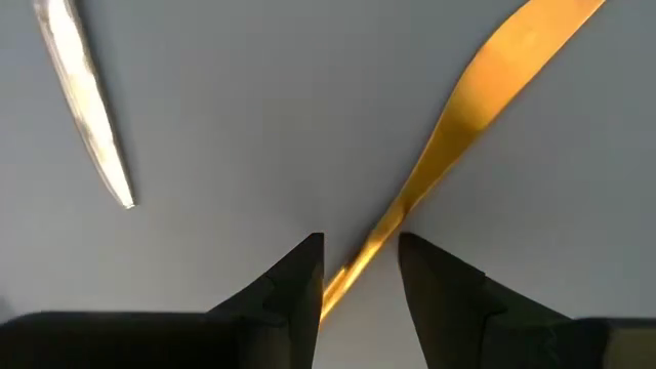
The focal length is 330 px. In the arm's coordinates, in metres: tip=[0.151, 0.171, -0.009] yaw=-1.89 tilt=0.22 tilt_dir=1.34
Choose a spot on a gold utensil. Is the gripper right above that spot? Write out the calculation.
Gold utensil: pixel (466, 127)
Spot straight below the gripper: (362, 245)
Offset right in the picture ≈ 0.028 m
Offset up in the picture ≈ 0.040 m
Picture right, in the arm's axes = (cos(yaw), sin(yaw)) = (cos(-1.89), sin(-1.89)) = (-0.314, -0.949)
Picture up, in the arm's axes = (-sin(yaw), cos(yaw)) = (0.949, -0.314)
Move = offset right · picture right + offset up · picture up = 0.028 · (-0.314, -0.949) + 0.040 · (0.949, -0.314) = (0.029, -0.039) m
Goal = tip + move = (0.151, 0.171) + (0.029, -0.039) = (0.180, 0.132) m
Distance to move = √(0.029² + (-0.039)²) = 0.049 m
Lined up (within 0.02 m)? 0.049 ≥ 0.02, so no
